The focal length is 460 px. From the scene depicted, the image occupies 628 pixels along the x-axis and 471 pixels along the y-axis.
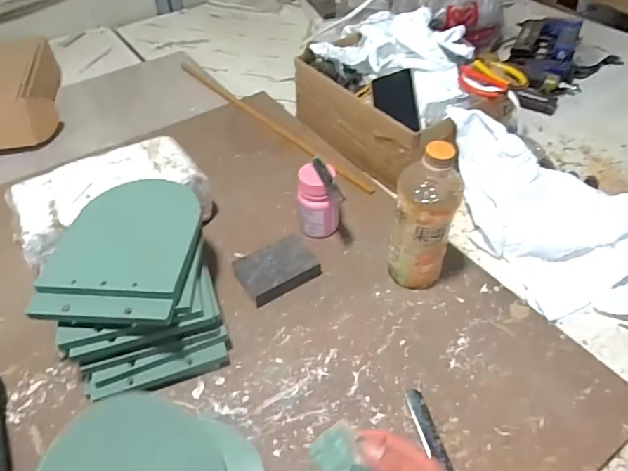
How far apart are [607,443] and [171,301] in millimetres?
460

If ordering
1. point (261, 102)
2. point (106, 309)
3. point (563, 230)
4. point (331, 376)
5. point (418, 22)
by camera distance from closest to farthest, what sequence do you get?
point (106, 309) < point (331, 376) < point (563, 230) < point (418, 22) < point (261, 102)

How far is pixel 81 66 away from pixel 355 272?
922mm

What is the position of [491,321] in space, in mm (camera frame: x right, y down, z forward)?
(217, 105, 569)

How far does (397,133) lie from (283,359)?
377 mm

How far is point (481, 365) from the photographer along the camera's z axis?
0.529 meters

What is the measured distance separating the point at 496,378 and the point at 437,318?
0.310 ft

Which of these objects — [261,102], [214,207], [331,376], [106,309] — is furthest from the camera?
[261,102]

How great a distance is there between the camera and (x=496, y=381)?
516 mm

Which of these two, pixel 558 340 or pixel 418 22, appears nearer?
pixel 558 340

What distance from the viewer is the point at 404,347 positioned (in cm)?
54.8

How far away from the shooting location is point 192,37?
120.0 cm

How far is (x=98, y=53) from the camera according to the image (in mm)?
1154

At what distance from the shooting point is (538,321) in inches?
22.35

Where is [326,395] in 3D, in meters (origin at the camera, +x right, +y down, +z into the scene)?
(0.014, 0.175, 0.509)

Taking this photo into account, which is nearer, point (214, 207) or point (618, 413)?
point (618, 413)

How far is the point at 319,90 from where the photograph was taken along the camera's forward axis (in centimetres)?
81.8

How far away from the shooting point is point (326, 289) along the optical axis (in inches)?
24.05

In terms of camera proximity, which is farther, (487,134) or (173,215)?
(487,134)

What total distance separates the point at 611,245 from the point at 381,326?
0.336 m

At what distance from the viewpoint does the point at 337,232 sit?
2.241ft

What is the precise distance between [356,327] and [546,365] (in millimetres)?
220

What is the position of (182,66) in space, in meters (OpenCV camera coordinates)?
(-0.298, -0.382, 1.049)
